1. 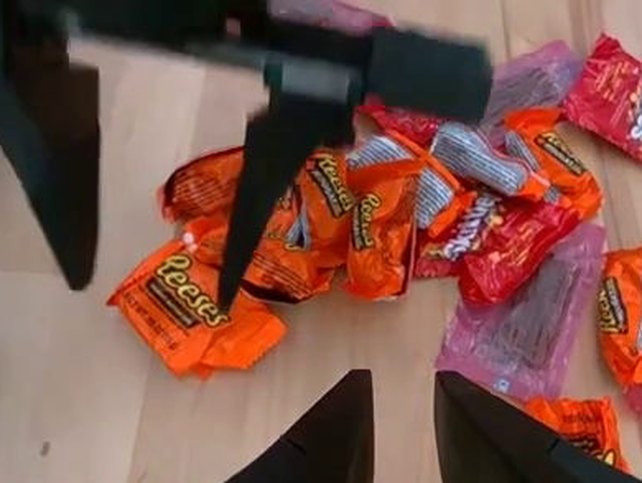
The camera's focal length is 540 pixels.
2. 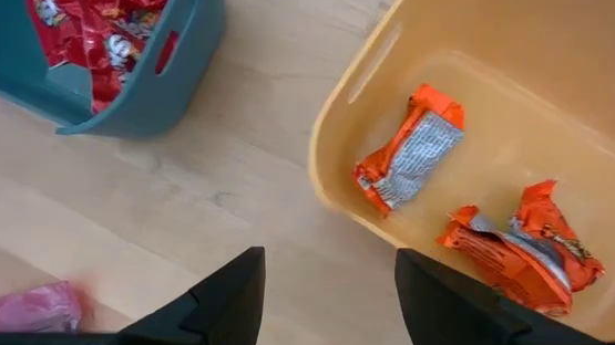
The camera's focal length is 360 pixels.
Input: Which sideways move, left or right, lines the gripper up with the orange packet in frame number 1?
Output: Left
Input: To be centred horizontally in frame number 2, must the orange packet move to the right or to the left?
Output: Left
